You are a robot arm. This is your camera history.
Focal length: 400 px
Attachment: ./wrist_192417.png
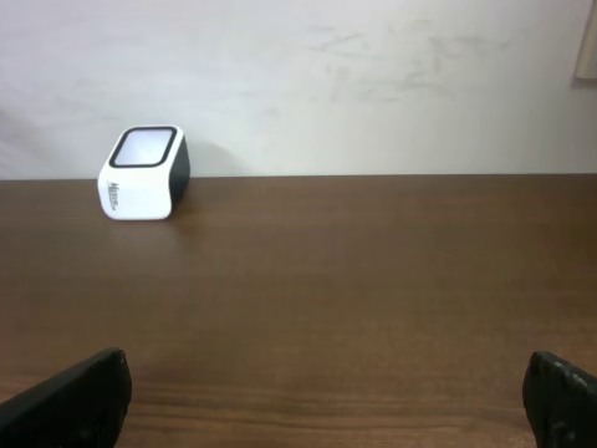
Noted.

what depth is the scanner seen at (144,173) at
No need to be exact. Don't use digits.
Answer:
twenty inches
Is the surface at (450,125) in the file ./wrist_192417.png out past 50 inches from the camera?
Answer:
nope
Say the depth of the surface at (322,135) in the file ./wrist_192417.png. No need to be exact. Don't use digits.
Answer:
twenty-four inches
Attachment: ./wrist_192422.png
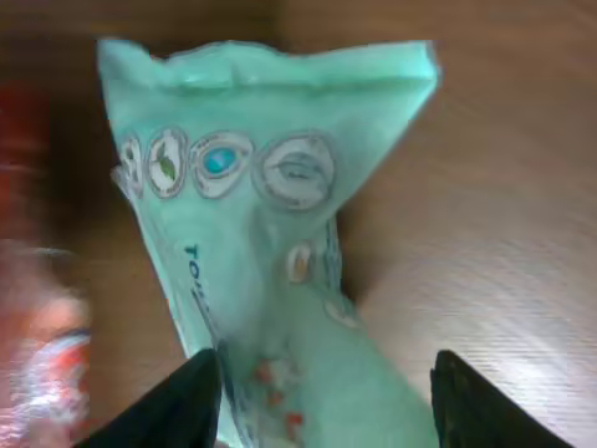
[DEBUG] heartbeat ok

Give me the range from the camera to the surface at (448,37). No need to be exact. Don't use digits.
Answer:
four inches
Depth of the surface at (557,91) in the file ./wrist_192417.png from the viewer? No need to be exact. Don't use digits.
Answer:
twenty-one inches
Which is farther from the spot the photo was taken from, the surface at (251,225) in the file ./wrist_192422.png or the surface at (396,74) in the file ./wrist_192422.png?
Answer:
the surface at (396,74) in the file ./wrist_192422.png
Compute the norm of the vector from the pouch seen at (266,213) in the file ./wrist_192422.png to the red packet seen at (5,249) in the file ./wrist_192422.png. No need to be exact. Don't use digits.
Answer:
three inches
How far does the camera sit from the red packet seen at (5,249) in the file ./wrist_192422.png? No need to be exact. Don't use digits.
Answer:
four inches
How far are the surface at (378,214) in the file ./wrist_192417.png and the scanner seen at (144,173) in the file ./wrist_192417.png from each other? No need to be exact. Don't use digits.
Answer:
twelve inches
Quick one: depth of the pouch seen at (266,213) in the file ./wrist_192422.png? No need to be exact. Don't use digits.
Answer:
four inches
